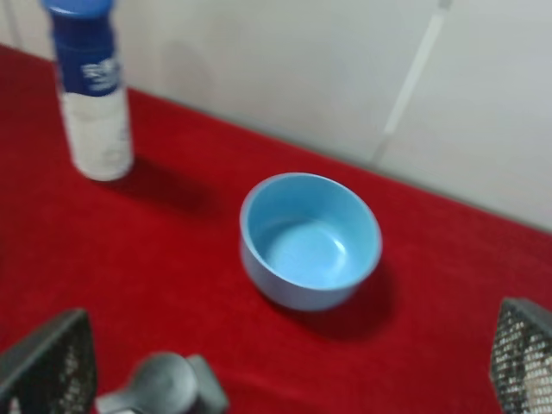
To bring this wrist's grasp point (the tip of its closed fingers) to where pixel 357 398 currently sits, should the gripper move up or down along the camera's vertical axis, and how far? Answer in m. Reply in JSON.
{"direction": "down", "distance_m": 0.113}

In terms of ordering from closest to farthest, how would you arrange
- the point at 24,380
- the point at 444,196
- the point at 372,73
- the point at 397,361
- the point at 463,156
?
the point at 24,380
the point at 397,361
the point at 372,73
the point at 463,156
the point at 444,196

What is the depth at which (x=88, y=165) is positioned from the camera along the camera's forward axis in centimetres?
46.3

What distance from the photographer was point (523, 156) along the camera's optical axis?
0.500m

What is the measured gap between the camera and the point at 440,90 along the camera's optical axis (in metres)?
0.478

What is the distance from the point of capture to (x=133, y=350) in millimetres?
391

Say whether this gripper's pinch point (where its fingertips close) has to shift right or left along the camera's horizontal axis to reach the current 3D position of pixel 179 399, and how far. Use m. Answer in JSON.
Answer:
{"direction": "left", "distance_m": 0.049}

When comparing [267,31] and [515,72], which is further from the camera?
[267,31]

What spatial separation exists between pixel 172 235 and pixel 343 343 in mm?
174

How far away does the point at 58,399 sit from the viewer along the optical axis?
10.6 cm

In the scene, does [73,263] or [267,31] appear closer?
[73,263]

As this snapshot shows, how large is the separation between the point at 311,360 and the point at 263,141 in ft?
0.799

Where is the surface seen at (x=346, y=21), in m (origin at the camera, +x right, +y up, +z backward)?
(0.063, 0.165, -0.457)

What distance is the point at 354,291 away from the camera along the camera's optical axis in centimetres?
42.7

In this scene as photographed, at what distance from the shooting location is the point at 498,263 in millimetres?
507

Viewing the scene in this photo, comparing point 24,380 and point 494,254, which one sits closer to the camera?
point 24,380

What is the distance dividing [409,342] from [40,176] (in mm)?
356

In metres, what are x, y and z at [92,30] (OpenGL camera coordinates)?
(-0.125, 0.124, -0.363)

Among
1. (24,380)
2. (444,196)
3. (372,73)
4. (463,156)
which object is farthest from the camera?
(444,196)

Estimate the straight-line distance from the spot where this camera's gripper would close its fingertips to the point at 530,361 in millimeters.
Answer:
51

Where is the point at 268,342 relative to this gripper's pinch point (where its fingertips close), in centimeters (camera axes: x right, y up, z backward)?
(-0.9, -7.5, -29.4)

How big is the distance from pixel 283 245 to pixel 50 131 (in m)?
0.254

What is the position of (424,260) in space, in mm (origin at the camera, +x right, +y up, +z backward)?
(142, -47, -493)

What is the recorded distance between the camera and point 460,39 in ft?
1.438

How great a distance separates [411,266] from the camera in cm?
48.6

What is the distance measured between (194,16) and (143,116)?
11.5 centimetres

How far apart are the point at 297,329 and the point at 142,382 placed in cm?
19.6
